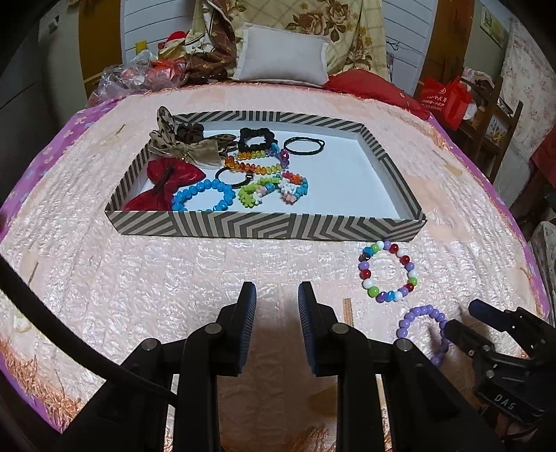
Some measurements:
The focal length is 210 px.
Q1. From the camera, how far is the point at 366,280? I need it in inches. Leave out the unit.
A1. 6.9

Q2. between the point at 123,98 and the point at 101,180 which is further from camera
A2. point at 123,98

Q3. Report the point-to-point distance between the point at 123,98 and the point at 142,326. I need it in inches. Leave out the unit.
A3. 32.3

Q4. Depth comparison between the point at 142,326 and the point at 167,203: which is farther?
A4. point at 167,203

